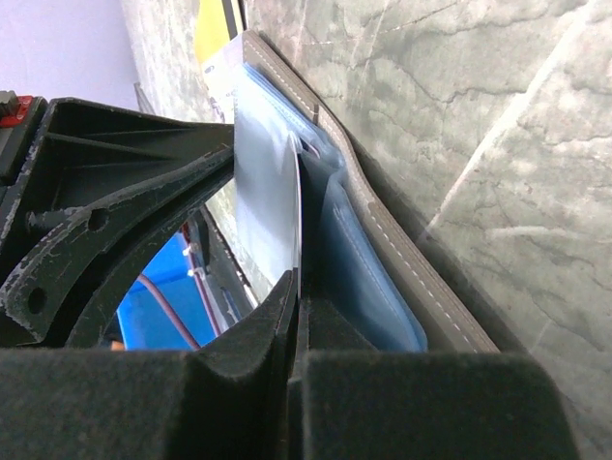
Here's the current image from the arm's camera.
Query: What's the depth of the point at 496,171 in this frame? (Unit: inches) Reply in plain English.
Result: In camera coordinates, the point at 496,171 has a depth of 3.1 in.
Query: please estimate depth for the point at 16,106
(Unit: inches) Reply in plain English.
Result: The point at 16,106 appears at a camera distance of 6.5 in.
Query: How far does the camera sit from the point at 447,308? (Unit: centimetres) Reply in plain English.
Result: The point at 447,308 has a depth from the camera of 9.6 cm.
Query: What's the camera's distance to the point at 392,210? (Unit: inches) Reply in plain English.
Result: From where the picture was taken, the point at 392,210 is about 4.5 in away.
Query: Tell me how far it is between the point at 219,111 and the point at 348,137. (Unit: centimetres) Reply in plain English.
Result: The vector from the point at 219,111 to the point at 348,137 has a length of 13.8 cm.
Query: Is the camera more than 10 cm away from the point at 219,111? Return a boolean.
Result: True
